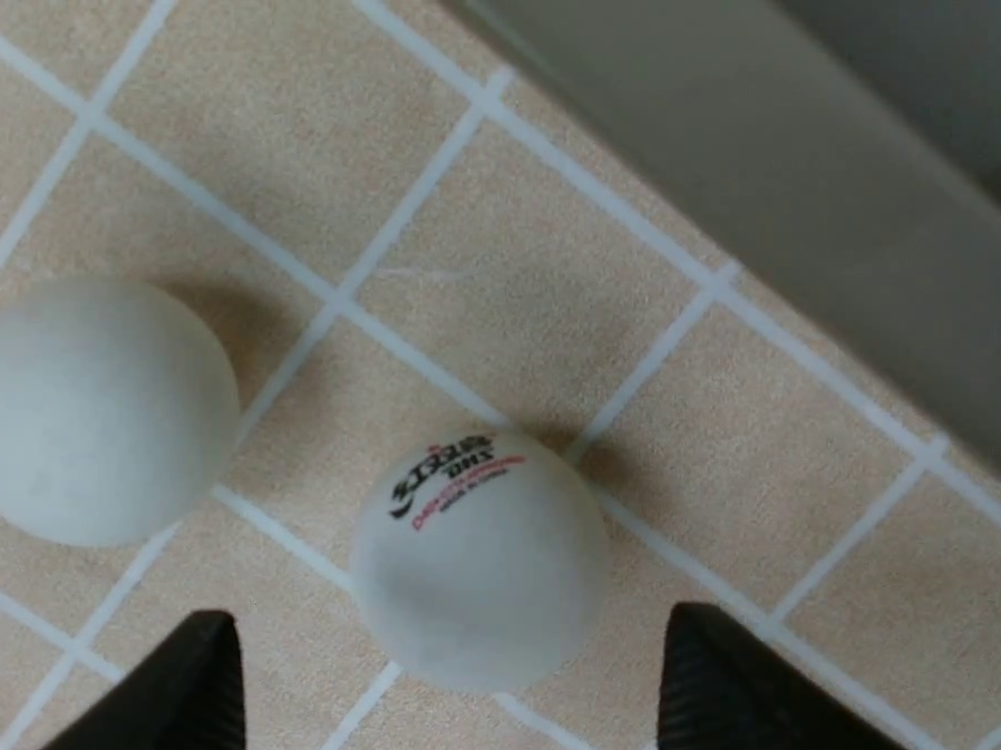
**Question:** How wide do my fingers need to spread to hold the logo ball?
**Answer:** 3.7 centimetres.

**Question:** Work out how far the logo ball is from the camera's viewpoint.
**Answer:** 13.7 centimetres.

